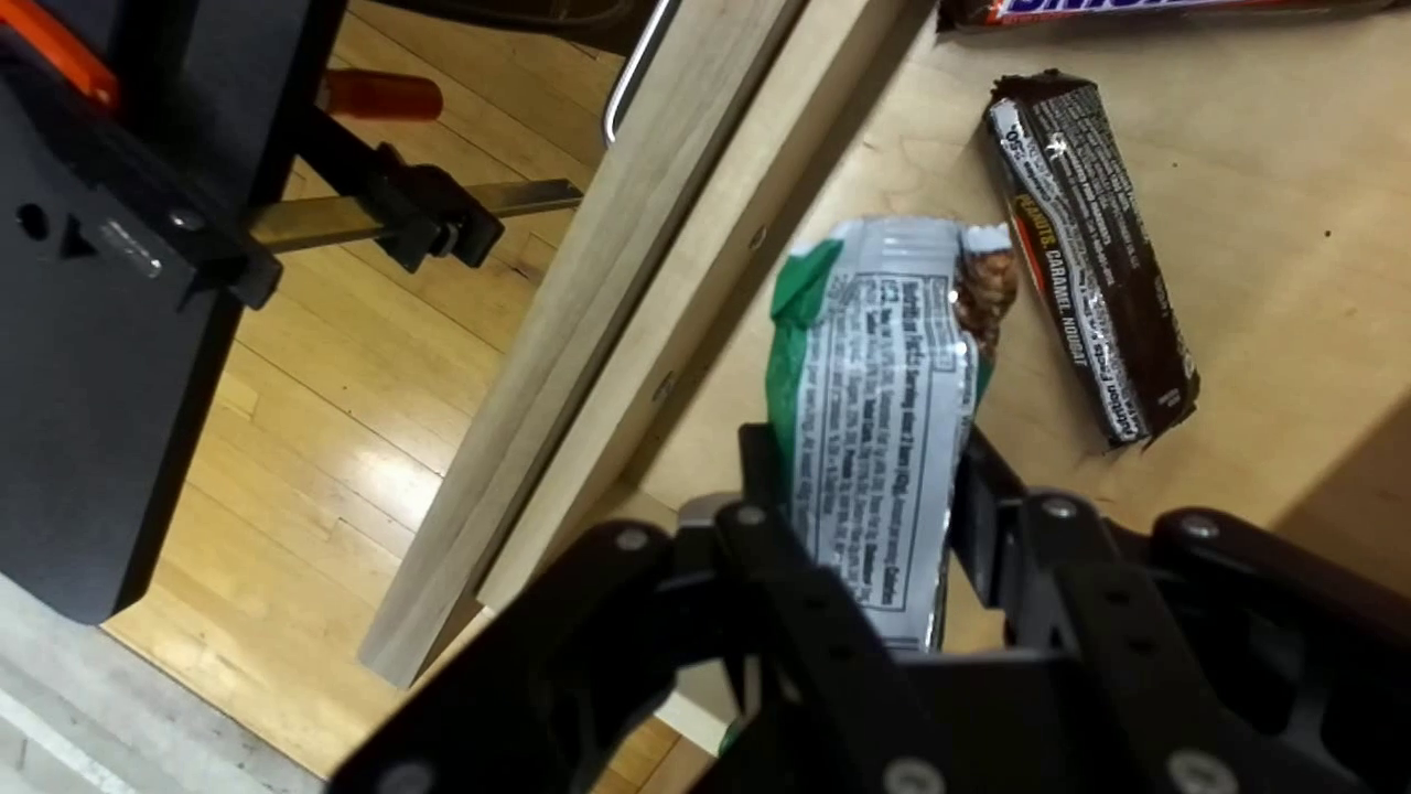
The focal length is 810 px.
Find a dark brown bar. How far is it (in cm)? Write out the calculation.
Location: (1091, 255)
Edge pixels: (1028, 74), (1155, 439)
Size in pixels = √((1155 − 1028)² + (439 − 74)²) = 386 px
Physical size ≈ 12.0 cm
Depth = focal length × physical size / size in pixels = 810 × 12.0 / 386 = 25.2 cm
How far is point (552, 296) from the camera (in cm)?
20.2
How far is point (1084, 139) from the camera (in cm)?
23.7
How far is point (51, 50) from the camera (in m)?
0.22
